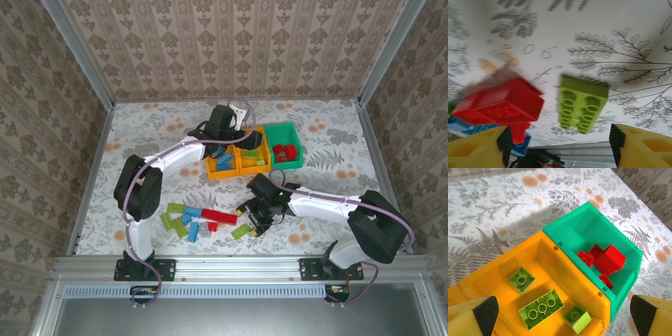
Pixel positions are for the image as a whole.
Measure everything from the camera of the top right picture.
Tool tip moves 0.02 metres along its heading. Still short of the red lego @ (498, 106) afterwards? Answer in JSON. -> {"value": true}
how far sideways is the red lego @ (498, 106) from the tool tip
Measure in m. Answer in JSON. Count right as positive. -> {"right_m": -0.050}
